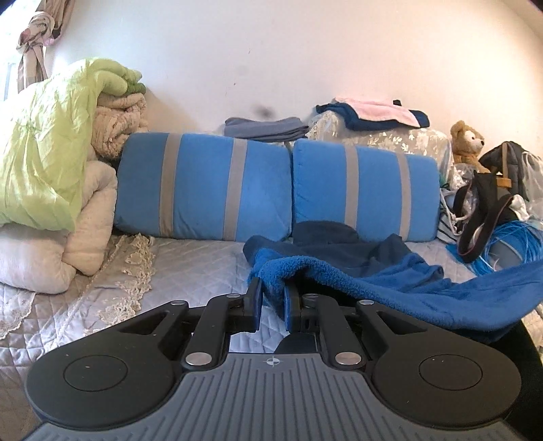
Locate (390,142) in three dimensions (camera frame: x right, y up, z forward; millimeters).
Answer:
(459, 319, 859)

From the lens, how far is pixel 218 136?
28.56 inches

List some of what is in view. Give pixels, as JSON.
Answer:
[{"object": "blue fleece garment", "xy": [400, 288]}]

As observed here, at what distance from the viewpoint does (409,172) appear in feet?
2.54

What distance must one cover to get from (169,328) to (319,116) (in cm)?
95.7

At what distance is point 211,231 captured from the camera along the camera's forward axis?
72.4 cm

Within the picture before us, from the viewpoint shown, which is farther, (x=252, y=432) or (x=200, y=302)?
(x=200, y=302)

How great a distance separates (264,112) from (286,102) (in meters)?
0.10

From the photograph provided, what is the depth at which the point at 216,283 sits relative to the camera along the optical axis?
1.772ft

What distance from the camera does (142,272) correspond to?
0.54m

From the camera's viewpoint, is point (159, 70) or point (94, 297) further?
point (159, 70)

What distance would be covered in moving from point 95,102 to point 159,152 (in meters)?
0.25

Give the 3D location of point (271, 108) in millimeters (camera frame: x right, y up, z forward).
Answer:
(-3, 489, 980)

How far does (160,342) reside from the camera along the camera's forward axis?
2.51 inches

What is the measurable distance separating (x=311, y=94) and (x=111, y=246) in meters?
0.96

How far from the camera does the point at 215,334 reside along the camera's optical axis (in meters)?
0.07

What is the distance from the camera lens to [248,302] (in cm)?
10.1

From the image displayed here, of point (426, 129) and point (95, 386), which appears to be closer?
point (95, 386)
